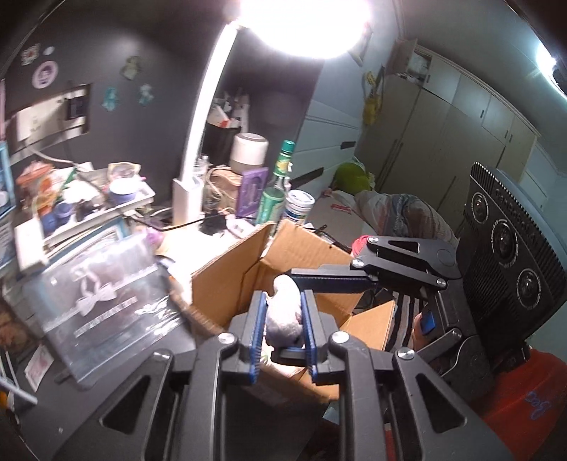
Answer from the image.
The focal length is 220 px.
Query: What's the depth to point [169, 149] (centimeters)?
Result: 44.7
Query: Determine the distance from point [169, 149] to point [329, 362]. (Unit: centimeters)
Result: 54.7
Query: Point [197, 365] — depth (centimeters)?
Result: 6.6
Query: Is the distance from the camera to point [376, 154] greater than the distance to point [298, 359]? True or false?
Result: True.
Query: Measure the straight-line distance from point [338, 349] to point [376, 154]. (Unit: centimeters)
Result: 277.8
Query: Checking: how far is point [168, 137] from my camera right now (centimeters)?
Result: 42.4
